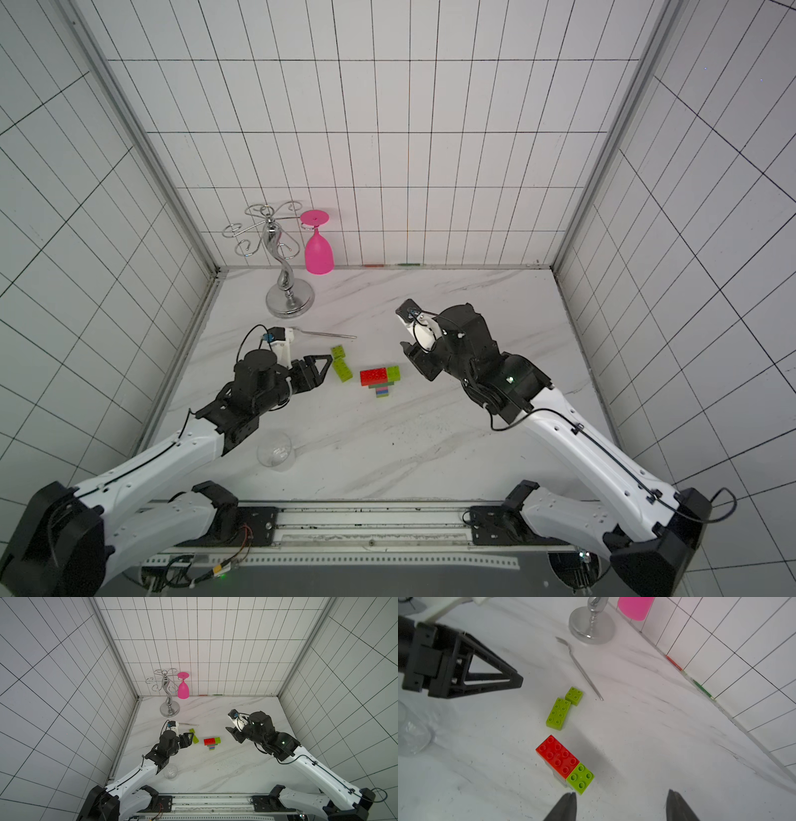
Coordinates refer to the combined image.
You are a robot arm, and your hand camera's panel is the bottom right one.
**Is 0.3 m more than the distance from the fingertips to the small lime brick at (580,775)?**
Yes.

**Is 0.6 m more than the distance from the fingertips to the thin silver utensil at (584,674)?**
Yes.

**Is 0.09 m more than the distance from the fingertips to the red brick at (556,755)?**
No.

